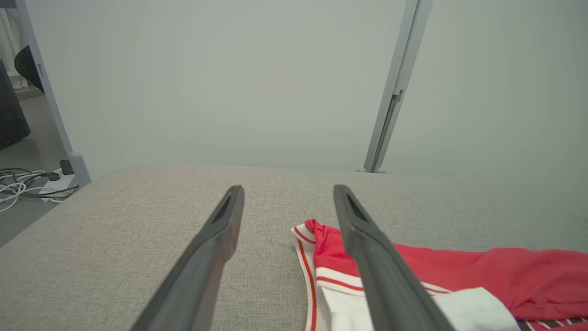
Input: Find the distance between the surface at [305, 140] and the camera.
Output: 73.5 centimeters
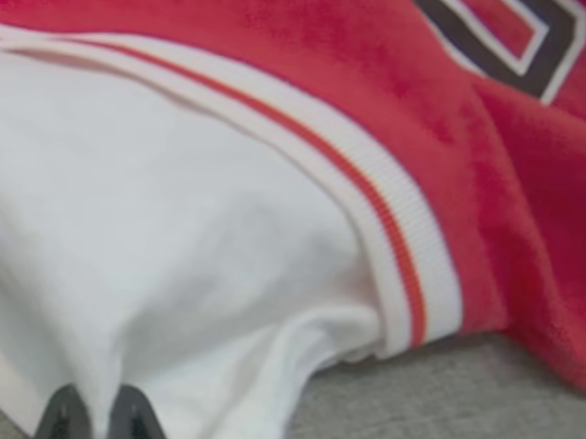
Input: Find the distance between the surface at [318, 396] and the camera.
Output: 13.1 centimeters
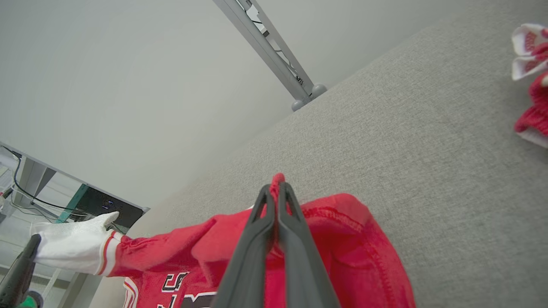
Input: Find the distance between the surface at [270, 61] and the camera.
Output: 57.8 centimeters
